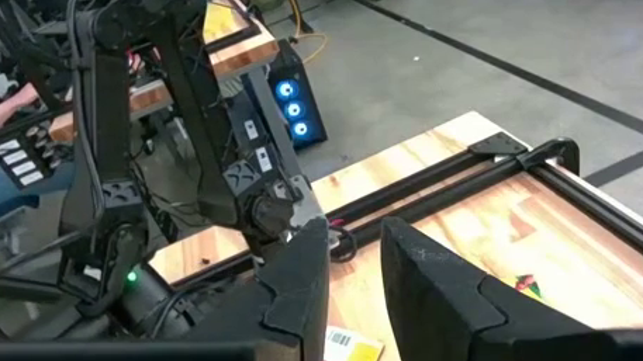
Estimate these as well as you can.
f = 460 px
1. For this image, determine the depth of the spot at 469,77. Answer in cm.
261
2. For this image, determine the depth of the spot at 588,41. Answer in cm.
253
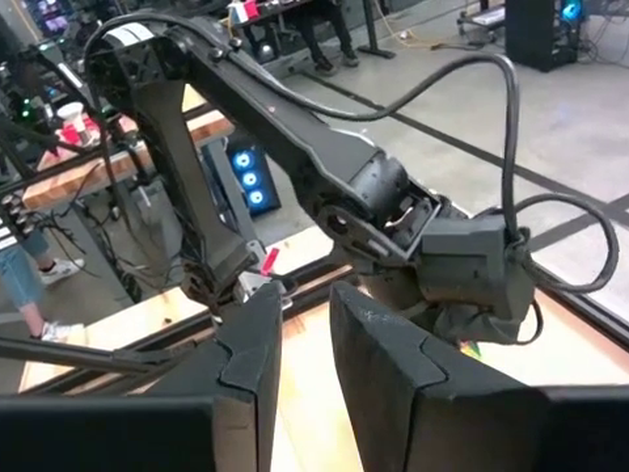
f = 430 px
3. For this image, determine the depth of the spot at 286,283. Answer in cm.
64
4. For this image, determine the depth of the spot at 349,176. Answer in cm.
31
